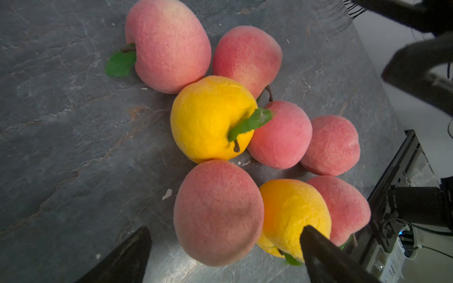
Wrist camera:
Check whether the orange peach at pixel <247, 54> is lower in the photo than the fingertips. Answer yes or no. No
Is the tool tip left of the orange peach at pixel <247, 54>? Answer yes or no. Yes
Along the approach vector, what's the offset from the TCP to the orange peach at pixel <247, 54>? Approx. 10.6cm
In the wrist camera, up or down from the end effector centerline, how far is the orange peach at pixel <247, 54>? Up by 9.1cm
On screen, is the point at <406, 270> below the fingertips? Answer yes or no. Yes
